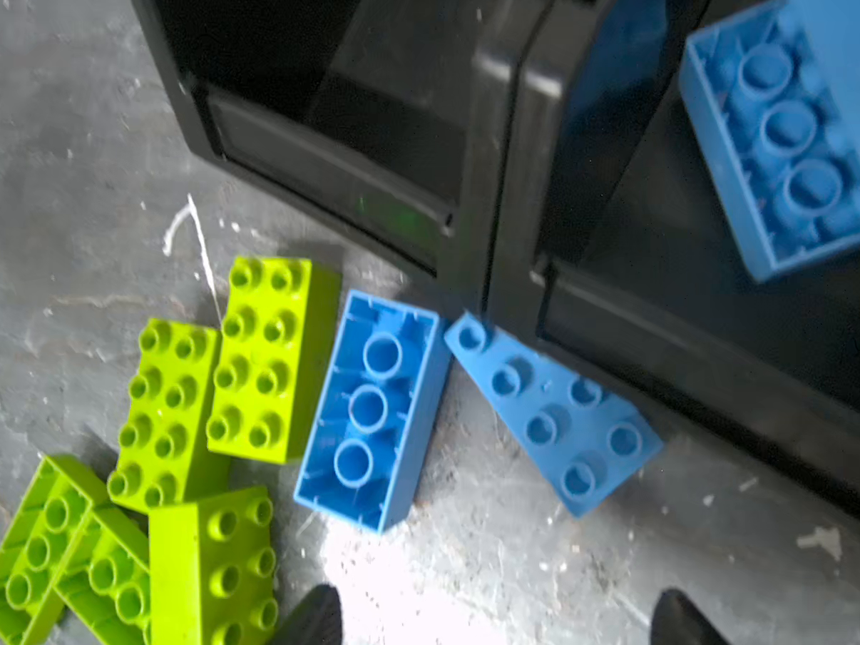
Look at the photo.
Between the lime green lego at <282, 301> and the green brick at <16, 601>, which sits farther from the robot's fingertips?
Answer: green brick
Assume the gripper stays where it is. Does the blue brick at <387, 369> need to move right to align with it? Reply YES or NO.
Answer: YES
Down or up in the picture: which way must the blue brick at <387, 369> go to end up at the green brick at <16, 601>?
Answer: down
If the gripper moves 30 millimeters straight forward, do its fingertips overshoot the position level with the blue brick at <387, 369>? Reply YES or NO.
Answer: NO
